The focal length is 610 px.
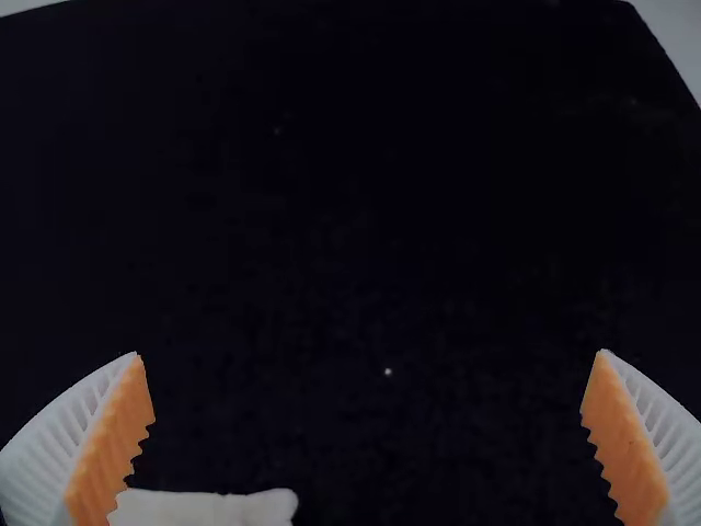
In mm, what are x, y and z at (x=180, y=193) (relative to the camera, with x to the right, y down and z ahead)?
(-93, -42, 304)

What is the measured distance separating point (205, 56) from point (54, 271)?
0.190 metres

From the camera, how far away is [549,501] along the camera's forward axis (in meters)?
0.215

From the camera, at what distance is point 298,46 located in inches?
15.20

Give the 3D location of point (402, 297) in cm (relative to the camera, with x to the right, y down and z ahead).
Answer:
(2.0, 1.0, 27.0)

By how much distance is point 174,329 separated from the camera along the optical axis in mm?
257

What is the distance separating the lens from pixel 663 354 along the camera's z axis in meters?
0.254

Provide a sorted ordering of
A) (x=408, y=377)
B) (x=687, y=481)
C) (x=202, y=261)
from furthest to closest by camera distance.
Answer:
(x=202, y=261) → (x=408, y=377) → (x=687, y=481)

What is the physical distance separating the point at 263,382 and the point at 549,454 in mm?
122

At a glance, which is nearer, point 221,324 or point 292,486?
point 292,486

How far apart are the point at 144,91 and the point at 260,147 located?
104 millimetres

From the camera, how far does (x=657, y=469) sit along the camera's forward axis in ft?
0.291

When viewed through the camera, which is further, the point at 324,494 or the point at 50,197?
the point at 50,197

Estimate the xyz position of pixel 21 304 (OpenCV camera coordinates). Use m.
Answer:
(-0.170, 0.015, 0.260)

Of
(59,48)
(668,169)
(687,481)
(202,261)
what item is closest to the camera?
(687,481)

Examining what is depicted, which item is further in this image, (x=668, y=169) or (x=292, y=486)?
(x=668, y=169)

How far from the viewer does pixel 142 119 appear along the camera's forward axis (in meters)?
0.339

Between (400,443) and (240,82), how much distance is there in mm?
246

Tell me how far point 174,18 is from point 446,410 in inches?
14.12

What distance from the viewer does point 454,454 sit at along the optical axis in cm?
22.8

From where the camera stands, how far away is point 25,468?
84 millimetres

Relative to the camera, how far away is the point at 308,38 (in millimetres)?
392

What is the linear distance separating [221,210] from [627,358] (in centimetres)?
21.0
